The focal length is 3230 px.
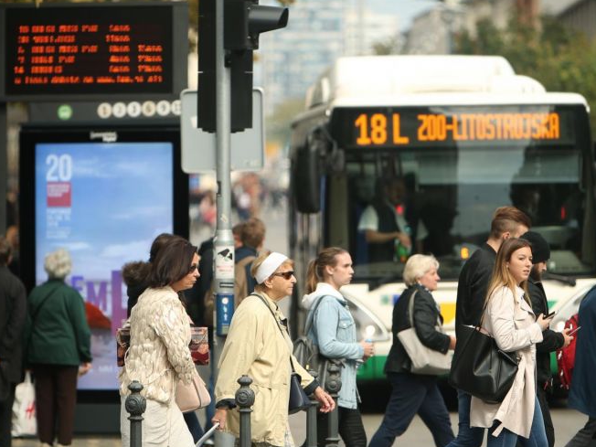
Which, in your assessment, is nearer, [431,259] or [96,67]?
[431,259]

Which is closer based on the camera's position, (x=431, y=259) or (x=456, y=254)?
(x=431, y=259)

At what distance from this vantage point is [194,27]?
50493 mm

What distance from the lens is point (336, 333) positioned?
18.0 metres

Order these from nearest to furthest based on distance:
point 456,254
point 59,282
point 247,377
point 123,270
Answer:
point 247,377 → point 123,270 → point 59,282 → point 456,254

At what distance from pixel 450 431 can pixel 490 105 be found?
422 inches

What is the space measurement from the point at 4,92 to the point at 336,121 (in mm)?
5068

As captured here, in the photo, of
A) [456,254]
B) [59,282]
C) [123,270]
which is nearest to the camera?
[123,270]

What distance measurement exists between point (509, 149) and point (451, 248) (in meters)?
1.27

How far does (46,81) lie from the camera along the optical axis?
25.5 m

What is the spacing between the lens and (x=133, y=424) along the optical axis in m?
14.6

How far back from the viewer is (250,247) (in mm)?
26229

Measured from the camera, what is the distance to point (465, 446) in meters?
16.9

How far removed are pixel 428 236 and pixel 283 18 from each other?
432 inches

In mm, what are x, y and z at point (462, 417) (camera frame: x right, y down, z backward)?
(879, 1032, -17169)

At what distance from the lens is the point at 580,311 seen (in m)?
18.4

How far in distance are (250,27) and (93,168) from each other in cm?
761

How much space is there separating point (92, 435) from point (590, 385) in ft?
30.0

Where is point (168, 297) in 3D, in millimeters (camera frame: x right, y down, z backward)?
(-597, 342, -14918)

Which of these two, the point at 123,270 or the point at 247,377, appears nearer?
the point at 247,377

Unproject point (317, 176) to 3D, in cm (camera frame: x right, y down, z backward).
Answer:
(17, -41, -2814)

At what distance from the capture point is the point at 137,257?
25.7 metres

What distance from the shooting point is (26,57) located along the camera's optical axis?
83.7 feet
